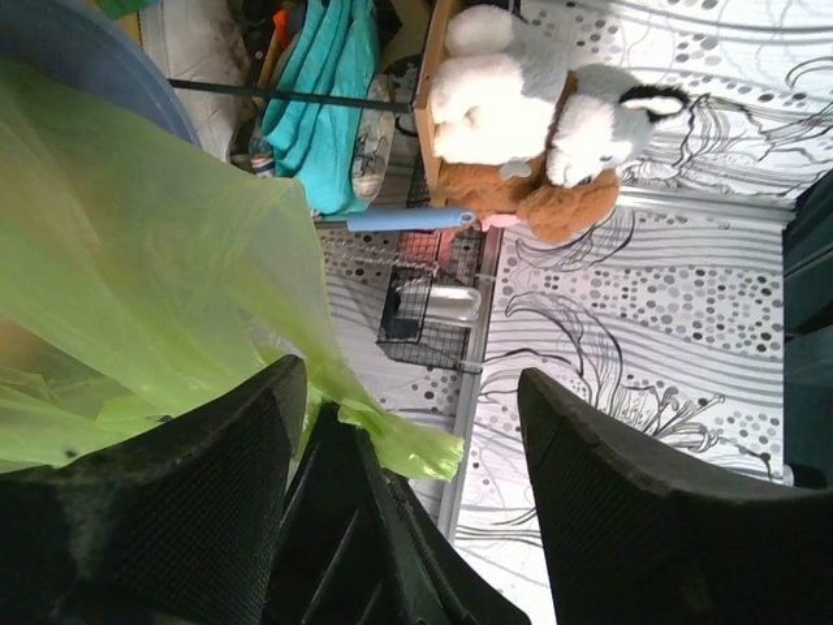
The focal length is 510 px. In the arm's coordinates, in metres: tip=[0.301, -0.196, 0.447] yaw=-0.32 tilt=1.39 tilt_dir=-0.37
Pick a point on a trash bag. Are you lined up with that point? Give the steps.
Trash bag: pixel (149, 254)
Going straight down, the gripper lands at: (191, 331)
Error right in the image ≈ 0.026 m (as if seen from straight overhead; perspective puts the point's pixel left of the landing spot)
Error up in the image ≈ 0.001 m
Image right, in the arm's axes = (cos(yaw), sin(yaw)) = (cos(-0.32), sin(-0.32)) = (0.949, -0.315)
Image up, in the arm's axes = (-sin(yaw), cos(yaw)) = (0.315, 0.949)
Move = error right × image right + error up × image up = 0.026 × (0.949, -0.315) + 0.001 × (0.315, 0.949) = (0.025, -0.007) m
Target = tip + move = (0.301, -0.196) + (0.025, -0.007) = (0.326, -0.203) m
Distance to move = √(0.025² + (-0.007)²) = 0.026 m
Lined up (within 0.02 m)? 0.026 ≥ 0.02, so no
